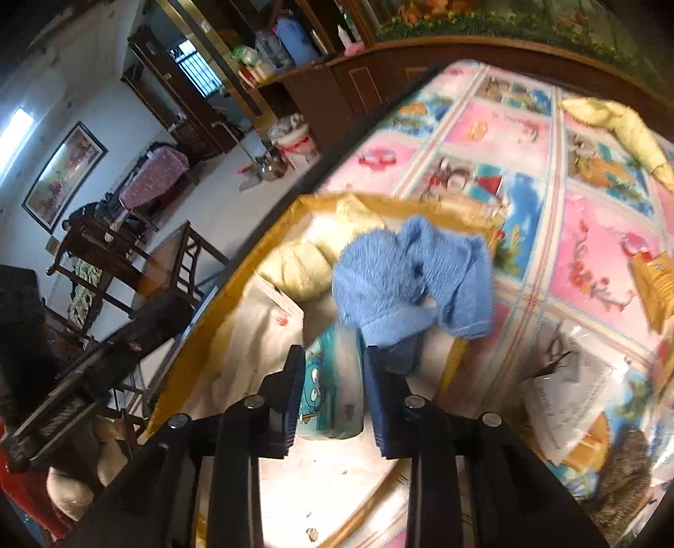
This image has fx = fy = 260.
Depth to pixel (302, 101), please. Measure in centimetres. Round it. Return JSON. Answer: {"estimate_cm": 130}
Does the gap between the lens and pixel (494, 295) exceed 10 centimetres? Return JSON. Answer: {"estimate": true}
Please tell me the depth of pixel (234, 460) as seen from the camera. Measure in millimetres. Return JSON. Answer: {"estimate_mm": 52}
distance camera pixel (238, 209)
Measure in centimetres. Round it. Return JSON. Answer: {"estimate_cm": 194}
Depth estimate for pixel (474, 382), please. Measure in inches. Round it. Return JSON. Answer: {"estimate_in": 5}
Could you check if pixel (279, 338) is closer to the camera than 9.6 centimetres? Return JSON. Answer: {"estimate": false}
